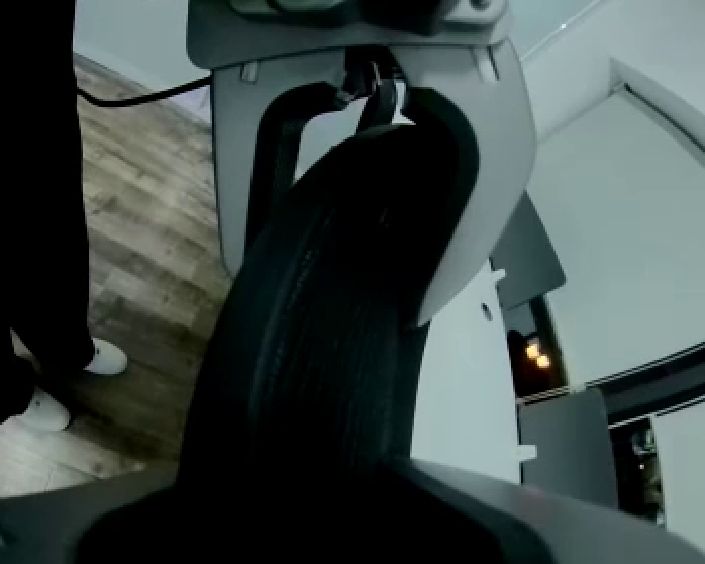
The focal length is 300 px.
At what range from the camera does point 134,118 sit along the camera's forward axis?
126.7 cm

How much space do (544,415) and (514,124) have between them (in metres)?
0.909

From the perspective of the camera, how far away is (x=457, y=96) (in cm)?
9.1

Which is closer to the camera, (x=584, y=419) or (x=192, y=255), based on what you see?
(x=584, y=419)

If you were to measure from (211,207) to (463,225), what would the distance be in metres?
1.492

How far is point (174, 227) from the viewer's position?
1.194m

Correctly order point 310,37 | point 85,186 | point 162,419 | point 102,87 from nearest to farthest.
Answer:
1. point 310,37
2. point 162,419
3. point 85,186
4. point 102,87

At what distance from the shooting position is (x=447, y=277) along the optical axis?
12.9 centimetres

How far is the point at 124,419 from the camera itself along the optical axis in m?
0.765

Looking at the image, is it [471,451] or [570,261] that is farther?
[570,261]

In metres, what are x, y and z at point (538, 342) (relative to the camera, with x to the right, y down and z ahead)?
(0.718, 0.223, 1.078)

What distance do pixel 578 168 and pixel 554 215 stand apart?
278 millimetres

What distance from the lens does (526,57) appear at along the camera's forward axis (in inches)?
48.73

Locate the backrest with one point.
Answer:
(320, 316)

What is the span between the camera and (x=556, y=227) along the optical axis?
124.3 cm

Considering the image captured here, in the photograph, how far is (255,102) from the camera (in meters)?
0.099

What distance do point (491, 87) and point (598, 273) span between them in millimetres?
1265

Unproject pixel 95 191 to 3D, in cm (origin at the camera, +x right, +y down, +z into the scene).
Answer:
(-106.4, -40.3, 100.0)
